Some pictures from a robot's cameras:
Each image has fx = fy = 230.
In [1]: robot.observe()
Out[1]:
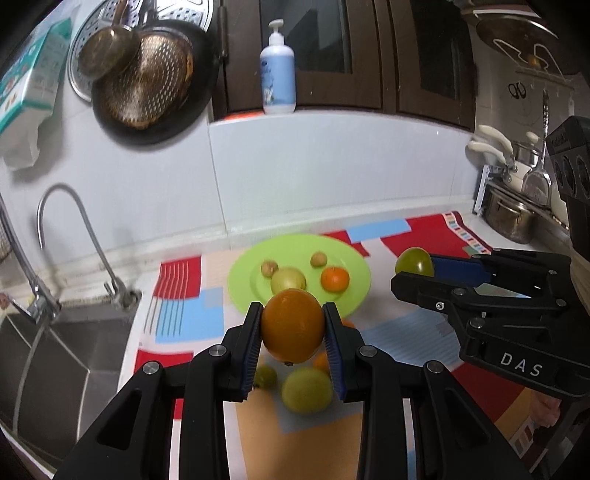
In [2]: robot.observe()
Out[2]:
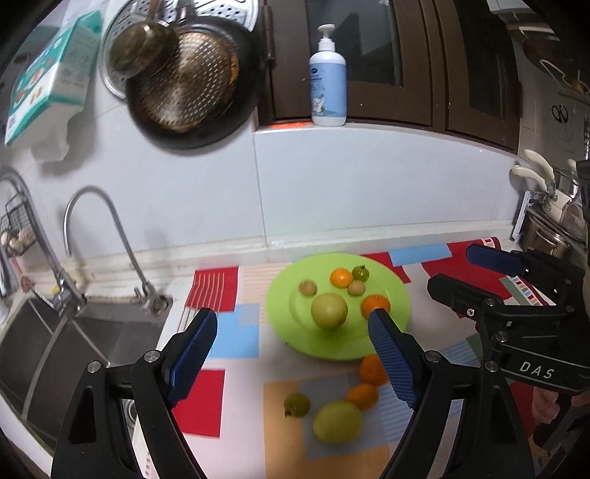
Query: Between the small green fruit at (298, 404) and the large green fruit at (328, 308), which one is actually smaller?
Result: the small green fruit
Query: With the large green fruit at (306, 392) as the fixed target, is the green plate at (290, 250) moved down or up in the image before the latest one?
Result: down
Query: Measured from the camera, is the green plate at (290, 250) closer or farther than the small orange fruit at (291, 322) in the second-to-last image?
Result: farther
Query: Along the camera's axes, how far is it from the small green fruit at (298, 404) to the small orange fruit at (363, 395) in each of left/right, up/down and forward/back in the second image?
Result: 6.8 centimeters to the right, 1.0 centimeters up and 0.4 centimeters back
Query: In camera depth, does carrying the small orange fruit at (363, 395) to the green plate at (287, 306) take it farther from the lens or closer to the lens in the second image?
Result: farther
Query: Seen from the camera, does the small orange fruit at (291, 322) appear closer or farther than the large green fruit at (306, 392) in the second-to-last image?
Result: closer
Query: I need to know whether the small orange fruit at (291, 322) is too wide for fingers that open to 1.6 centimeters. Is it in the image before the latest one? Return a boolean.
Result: true
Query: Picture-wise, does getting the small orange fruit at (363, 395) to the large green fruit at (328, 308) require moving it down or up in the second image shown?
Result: up
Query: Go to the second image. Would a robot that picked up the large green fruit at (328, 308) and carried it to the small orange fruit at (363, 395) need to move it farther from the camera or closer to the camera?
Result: closer
